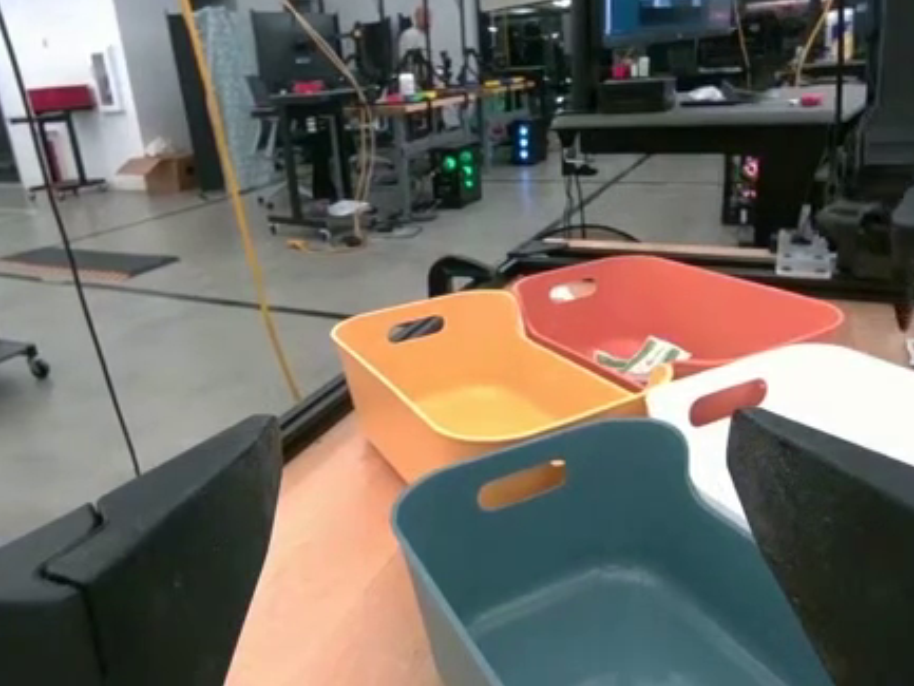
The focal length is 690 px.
you need to point at the teal bin @ (592, 583) - up or down in your camera picture?
Answer: Down
What is the lateral distance, with direction, from the gripper tips to the teal bin @ (592, 583)?
Answer: Right 6.6 cm
Along the gripper's pointing direction, would the teal bin @ (592, 583) lie beyond a 10 cm advance? Reply YES or NO.
Answer: YES
Is the orange bin @ (461, 389) less than 80 cm from the gripper's fingertips? Reply YES or NO.
Answer: YES
